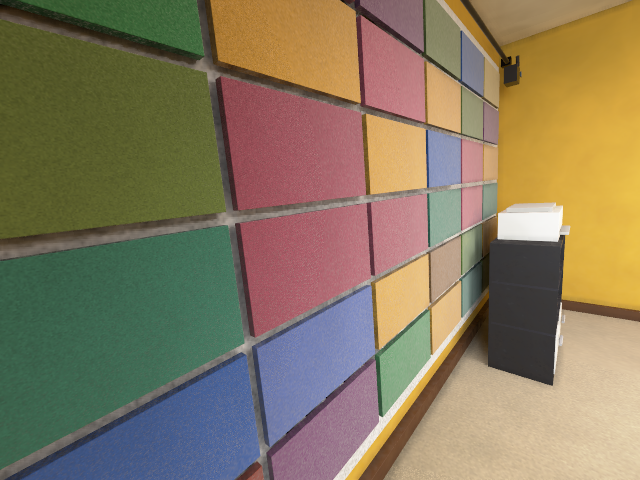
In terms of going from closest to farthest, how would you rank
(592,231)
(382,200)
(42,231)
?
(42,231), (382,200), (592,231)

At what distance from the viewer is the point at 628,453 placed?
1404 mm

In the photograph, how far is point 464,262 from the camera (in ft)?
6.79

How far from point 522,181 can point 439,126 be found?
6.755 feet

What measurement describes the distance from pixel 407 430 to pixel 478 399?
0.60m

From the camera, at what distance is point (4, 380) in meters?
0.41

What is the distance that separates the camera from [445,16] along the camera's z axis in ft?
5.14

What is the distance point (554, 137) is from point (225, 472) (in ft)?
11.92

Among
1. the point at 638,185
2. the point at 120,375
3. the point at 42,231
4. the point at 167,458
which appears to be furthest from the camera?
the point at 638,185

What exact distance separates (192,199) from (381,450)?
1.54 m

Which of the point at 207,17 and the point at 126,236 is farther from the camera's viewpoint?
the point at 207,17

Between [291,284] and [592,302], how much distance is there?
3462mm

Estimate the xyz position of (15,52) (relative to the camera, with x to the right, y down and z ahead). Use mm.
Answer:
(-428, -263, 398)

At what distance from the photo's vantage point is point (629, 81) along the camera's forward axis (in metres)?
2.40

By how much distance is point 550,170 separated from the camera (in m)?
2.84

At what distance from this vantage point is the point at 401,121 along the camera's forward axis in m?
1.32

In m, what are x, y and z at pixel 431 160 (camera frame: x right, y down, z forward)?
(0.598, -0.426, 1.520)

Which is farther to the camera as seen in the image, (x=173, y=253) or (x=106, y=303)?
(x=173, y=253)

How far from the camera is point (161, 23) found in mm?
532

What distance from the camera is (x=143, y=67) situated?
20.23 inches

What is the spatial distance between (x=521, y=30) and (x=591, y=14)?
51.8cm

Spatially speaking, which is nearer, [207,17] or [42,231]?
[42,231]

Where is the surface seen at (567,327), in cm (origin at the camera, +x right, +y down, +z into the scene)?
(224.9, 79.5, 257.8)
